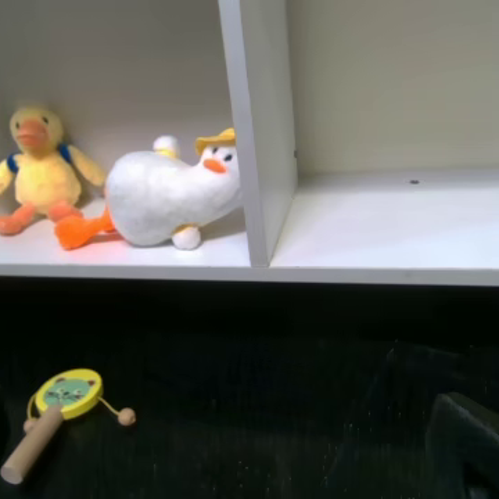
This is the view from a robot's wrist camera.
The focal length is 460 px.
To be in the horizontal centre of the wrist-camera image, the yellow plush duck near (33, 171) would need to be nudged to the right.
Side of the white plush goose near (172, 196) the gripper is on (as seen in the image): right
